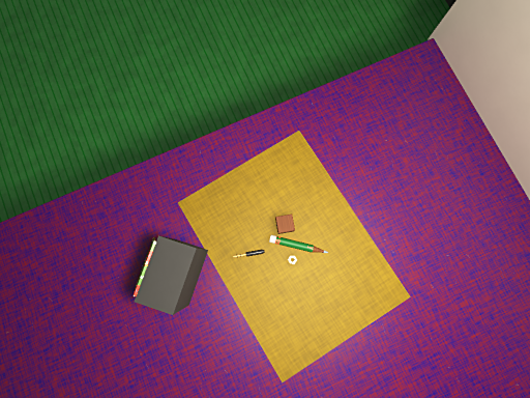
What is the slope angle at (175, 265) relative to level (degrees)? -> 0
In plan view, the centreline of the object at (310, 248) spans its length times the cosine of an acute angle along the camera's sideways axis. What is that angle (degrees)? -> 14
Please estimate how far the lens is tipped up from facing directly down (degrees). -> 10
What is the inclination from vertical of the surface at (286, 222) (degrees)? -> 90
